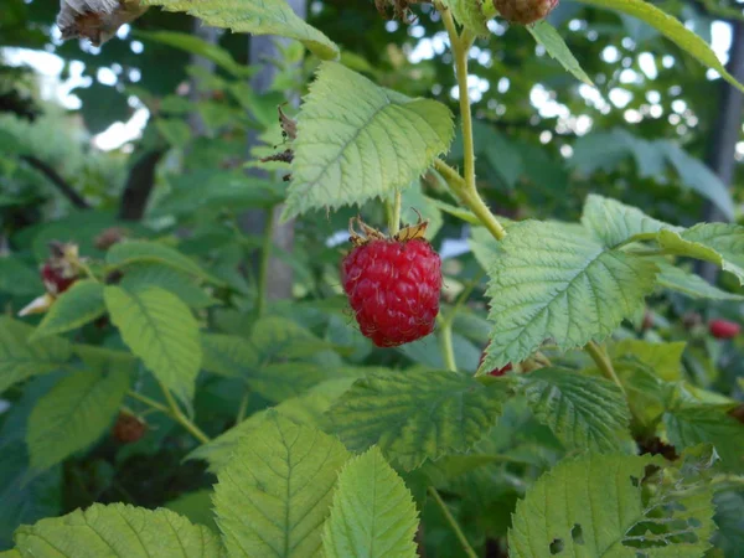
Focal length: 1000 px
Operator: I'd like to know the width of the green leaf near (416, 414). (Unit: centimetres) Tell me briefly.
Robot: Just about 2.1 centimetres.
